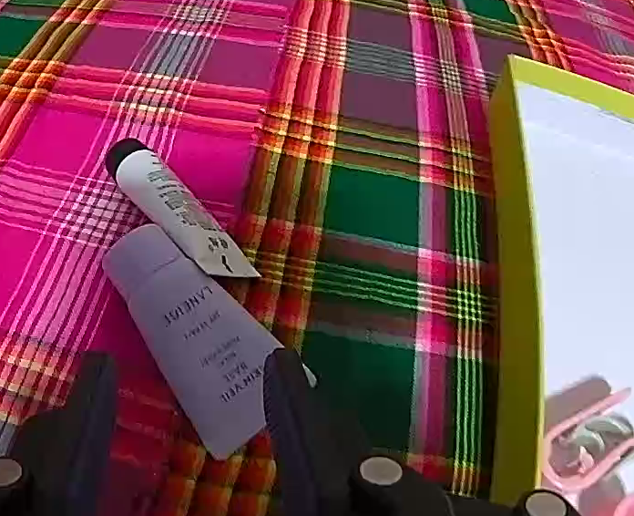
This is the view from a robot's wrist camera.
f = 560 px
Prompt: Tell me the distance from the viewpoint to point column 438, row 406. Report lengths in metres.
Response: approximately 0.170 m

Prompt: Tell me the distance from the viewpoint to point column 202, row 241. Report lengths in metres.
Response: approximately 0.170 m

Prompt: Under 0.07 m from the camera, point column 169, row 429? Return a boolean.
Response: false

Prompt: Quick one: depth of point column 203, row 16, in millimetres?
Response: approximately 276 mm

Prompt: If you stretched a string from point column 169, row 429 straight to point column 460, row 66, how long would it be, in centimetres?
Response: approximately 23.3 cm

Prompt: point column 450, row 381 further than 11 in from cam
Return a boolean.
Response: false

